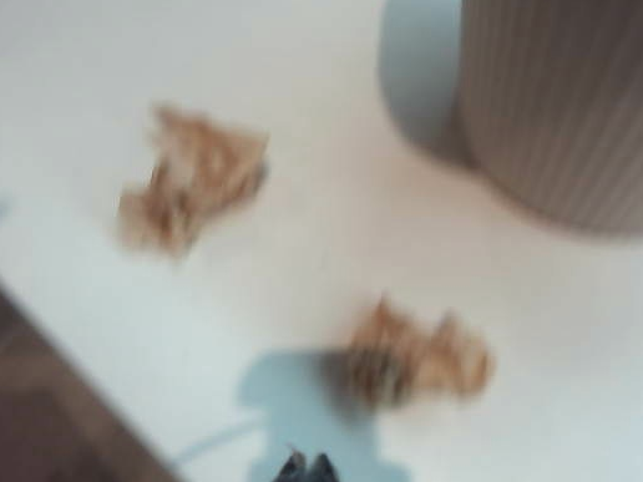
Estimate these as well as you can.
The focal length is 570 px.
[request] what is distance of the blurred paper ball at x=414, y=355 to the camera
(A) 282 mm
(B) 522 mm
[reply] (A)
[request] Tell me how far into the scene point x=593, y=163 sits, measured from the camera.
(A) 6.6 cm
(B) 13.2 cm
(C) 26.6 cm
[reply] (C)
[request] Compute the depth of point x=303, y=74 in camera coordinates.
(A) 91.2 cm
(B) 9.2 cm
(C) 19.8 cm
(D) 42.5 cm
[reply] (D)
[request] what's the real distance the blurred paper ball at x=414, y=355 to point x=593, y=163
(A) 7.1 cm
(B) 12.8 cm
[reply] (B)
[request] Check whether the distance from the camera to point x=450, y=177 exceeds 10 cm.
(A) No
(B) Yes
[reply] (B)
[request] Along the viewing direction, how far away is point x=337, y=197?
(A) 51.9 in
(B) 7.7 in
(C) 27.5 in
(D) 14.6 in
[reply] (D)
